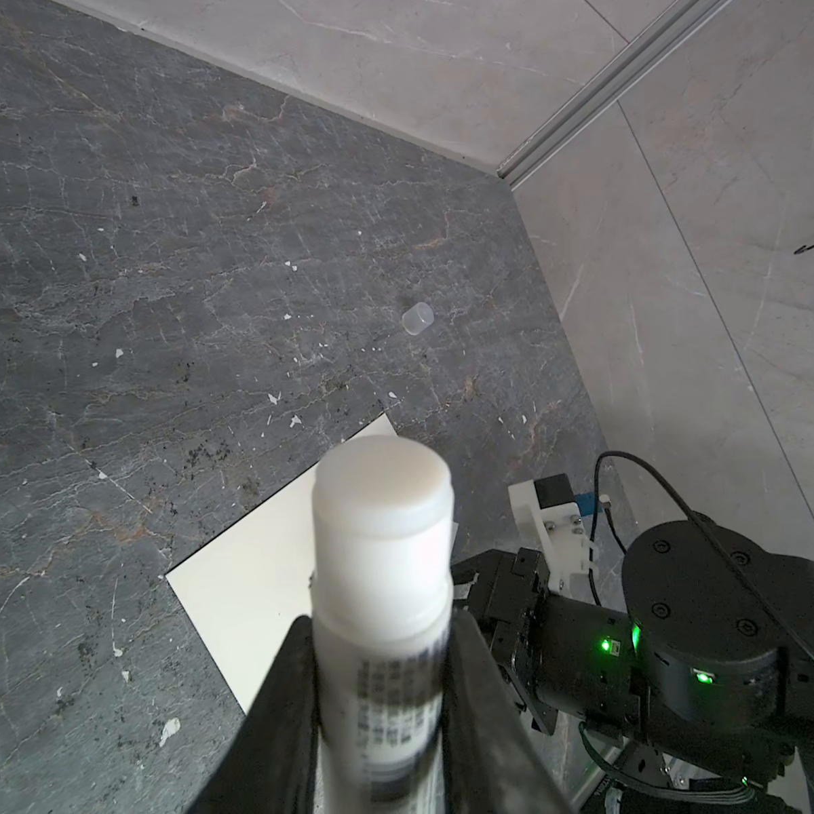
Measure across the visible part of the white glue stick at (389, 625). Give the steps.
True size ~ 2.2 cm
Endpoints: (313, 625), (448, 625)
Size in the image = 448 - 313 = 135 px
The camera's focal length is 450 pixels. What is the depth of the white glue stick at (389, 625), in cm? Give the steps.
Depth = focal length * true size / size in the image = 450 * 2.2 / 135 = 7.3 cm
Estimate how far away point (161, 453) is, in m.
0.303
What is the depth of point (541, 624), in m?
0.261
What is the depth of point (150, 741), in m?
0.250
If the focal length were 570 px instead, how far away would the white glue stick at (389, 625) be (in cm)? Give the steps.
Depth = focal length * true size / size in the image = 570 * 2.2 / 135 = 9.3 cm
